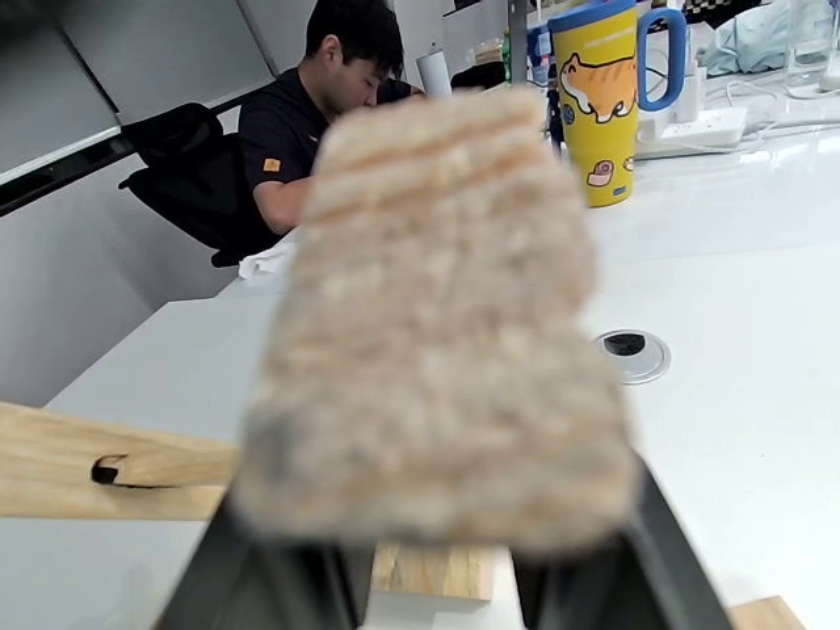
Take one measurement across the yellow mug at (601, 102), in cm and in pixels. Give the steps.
Physical span: about 13.0 cm
Opposite edges: (560, 109), (678, 92)
Span in pixels = sqrt((678 - 560)^2 + (109 - 92)^2) = 119 px
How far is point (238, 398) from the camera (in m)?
0.426
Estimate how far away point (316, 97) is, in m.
0.987
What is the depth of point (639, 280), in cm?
36.7
